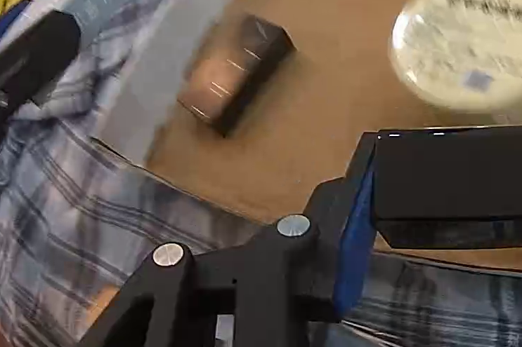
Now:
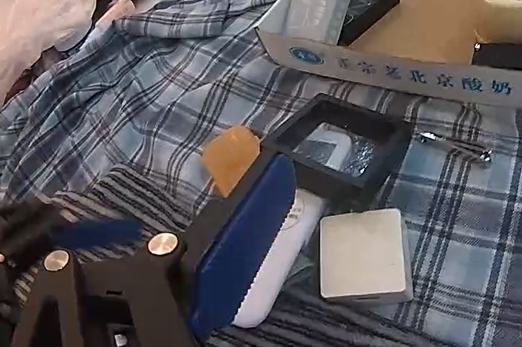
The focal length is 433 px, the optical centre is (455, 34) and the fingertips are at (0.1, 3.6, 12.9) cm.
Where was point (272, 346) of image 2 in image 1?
out of view
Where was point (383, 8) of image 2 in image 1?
[270, 69]
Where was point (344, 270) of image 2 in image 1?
out of view
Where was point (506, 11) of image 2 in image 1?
[462, 112]
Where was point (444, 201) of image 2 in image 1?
out of view
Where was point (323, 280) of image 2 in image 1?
out of view
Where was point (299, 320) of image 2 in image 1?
out of view
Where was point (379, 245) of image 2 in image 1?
out of view
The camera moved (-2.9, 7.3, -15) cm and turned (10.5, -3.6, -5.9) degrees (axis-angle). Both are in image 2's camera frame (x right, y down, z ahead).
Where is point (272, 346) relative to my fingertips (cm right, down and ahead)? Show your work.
In image 1: out of view, so can't triangulate
Depth by eye ≈ 15.1 cm
Right of the camera ≈ -8.6 cm
Down from the camera ≈ 14.8 cm
Offset = (right, down, depth) - fingertips = (-8.6, 14.8, 15.1) - (0.1, 3.6, 12.9) = (-8.7, 11.2, 2.2) cm
Is that point where the fingertips would close? no
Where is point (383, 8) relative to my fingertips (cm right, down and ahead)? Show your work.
In image 1: (270, 69)
Lens distortion: significant, but it mostly cancels in the depth
Corrected for the turn = (270, 69) rotated by (-10.5, 3.6, 5.9) degrees = (290, 131)
Shift in y = 131 - 8 = 123 px
Pixels from centre = 131 - 34 = 97 px
Depth = (focal length · move down - pixels from centre · move ahead) / shift = (433 · 7.3 - 97 · (-15)) / 123 = (3160.9 - (-1455)) / 123 = 4615.9 / 123 = 37.5 cm
Right of the camera = (x - centre x) · depth / focal length = (383 - 455) · 37.5 / 433 = -6.2 cm
Down from the camera = (y - centre y) · depth / focal length = (8 - 34) · 37.5 / 433 = -2.3 cm
Offset = (right, down, depth) - fingertips = (-6.2, -2.3, 37.5) - (0.1, 3.6, 12.9) = (-6.3, -5.9, 24.6) cm
Is that point where the fingertips would close? no
